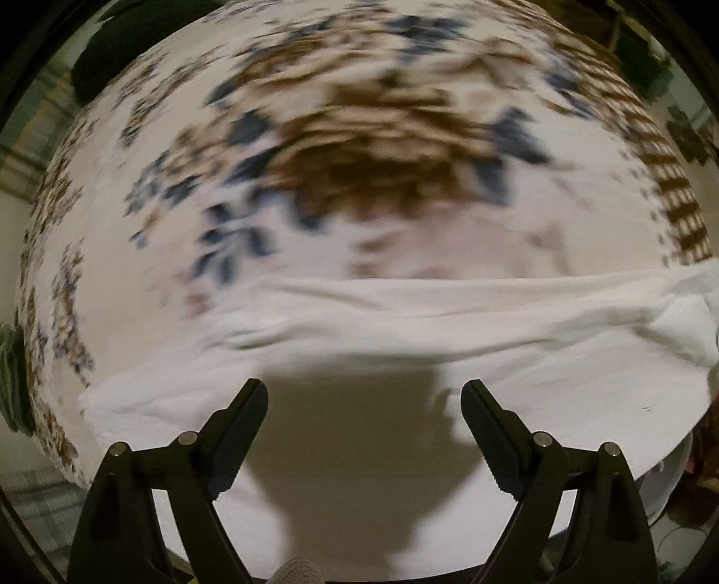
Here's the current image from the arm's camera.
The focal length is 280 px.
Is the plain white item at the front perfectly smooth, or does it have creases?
It has creases, especially along its far edge.
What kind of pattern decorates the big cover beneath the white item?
Flowers with leaves
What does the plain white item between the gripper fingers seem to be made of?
It seems to be made of soft fabric.
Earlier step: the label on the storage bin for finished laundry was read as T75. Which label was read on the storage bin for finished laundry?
T75
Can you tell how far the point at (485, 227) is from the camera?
15.6 cm.
